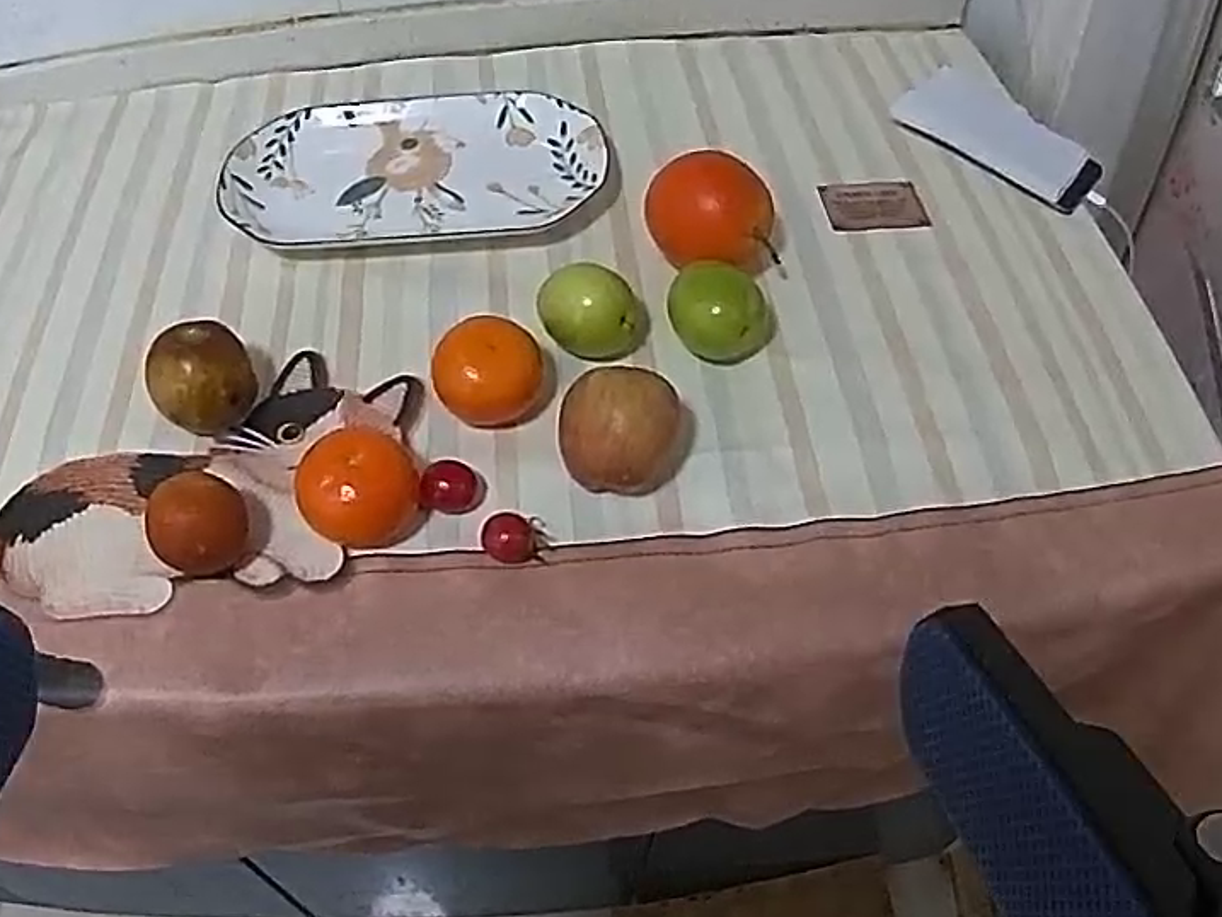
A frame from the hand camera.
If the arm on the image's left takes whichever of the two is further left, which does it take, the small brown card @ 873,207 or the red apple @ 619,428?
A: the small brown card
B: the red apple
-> B
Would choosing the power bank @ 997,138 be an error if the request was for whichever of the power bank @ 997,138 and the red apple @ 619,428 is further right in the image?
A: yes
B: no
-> B
